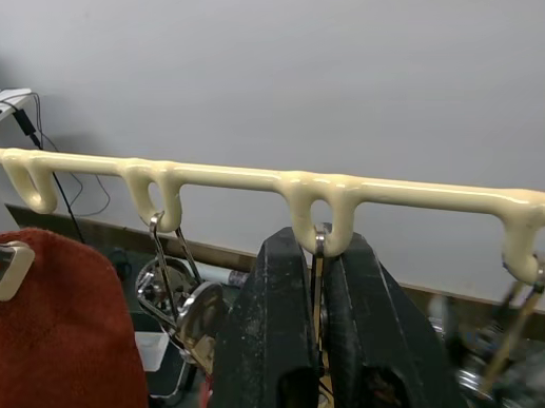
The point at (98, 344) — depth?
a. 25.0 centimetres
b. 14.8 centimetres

b

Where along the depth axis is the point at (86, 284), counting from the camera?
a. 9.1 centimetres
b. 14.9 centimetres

b

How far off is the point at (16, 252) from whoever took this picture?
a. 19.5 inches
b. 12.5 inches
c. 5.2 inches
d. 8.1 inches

c

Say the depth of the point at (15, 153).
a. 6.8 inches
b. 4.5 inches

b

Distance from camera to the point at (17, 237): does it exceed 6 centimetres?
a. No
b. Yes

b

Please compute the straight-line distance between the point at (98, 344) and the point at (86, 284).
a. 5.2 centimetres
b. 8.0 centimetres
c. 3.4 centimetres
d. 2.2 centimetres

d

